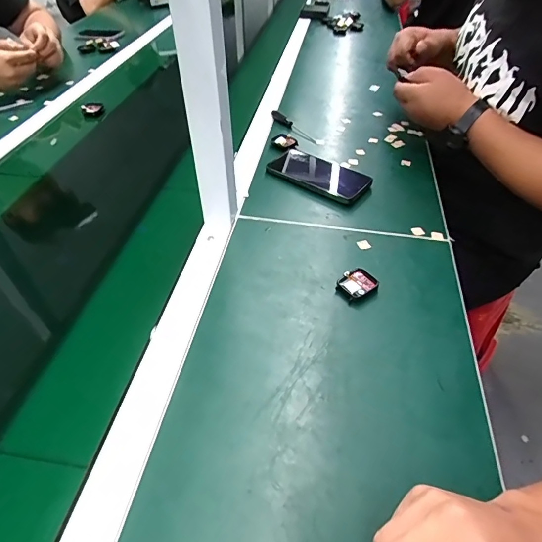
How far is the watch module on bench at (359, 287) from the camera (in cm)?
46.8
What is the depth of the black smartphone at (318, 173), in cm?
64.1
